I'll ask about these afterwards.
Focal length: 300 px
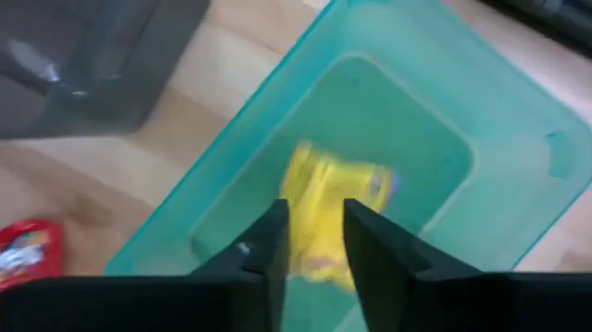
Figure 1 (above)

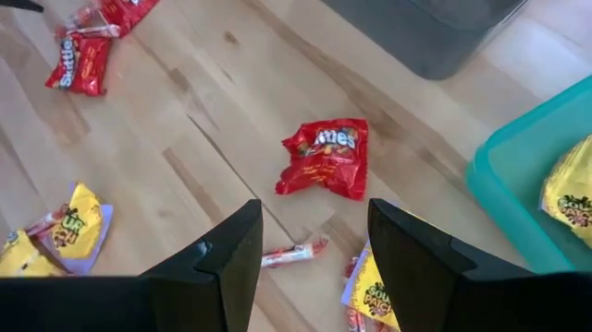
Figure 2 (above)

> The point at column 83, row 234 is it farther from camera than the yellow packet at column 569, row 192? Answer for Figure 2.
Yes
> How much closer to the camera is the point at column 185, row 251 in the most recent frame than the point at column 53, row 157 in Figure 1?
5.0 inches
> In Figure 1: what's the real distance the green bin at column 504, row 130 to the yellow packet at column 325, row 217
~5.0 inches
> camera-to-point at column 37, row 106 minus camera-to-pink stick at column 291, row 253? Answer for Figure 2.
~3.9 inches
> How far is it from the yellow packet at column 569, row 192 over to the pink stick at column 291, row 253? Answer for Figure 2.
~7.7 inches
